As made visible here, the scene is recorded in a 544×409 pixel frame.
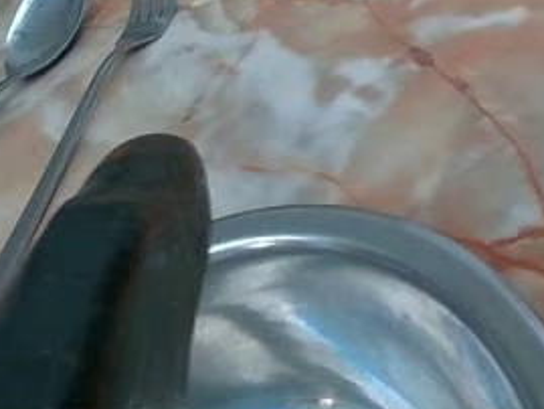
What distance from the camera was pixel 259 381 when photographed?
0.179 m

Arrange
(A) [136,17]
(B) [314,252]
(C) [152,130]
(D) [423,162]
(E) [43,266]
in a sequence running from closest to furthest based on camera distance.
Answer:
(E) [43,266] → (B) [314,252] → (D) [423,162] → (C) [152,130] → (A) [136,17]

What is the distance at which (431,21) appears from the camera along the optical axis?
0.251 metres

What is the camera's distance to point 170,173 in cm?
9.2

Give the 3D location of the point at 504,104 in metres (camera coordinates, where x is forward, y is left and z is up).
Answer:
(0.214, -0.062, 0.027)

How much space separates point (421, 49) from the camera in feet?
0.797

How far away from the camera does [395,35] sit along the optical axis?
25.4cm

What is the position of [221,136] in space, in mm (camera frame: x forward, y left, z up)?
(259, 16, 22)

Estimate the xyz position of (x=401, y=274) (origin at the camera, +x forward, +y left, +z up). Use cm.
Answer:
(15.9, -2.5, -1.3)

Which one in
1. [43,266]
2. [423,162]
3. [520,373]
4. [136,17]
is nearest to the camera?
[43,266]

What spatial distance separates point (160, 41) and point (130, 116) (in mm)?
43

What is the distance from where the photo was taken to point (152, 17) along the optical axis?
12.99 inches

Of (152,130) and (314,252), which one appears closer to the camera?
(314,252)

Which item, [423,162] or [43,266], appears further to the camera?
[423,162]

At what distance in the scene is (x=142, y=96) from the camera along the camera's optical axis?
29.5 centimetres

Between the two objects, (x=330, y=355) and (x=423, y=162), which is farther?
(x=423, y=162)

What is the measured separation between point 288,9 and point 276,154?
0.075m

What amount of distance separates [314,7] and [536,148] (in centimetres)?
11.5

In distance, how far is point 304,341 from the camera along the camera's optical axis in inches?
6.93

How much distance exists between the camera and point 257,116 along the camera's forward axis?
10.13 inches

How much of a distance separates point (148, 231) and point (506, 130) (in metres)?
0.151

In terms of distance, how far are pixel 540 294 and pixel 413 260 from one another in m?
0.034
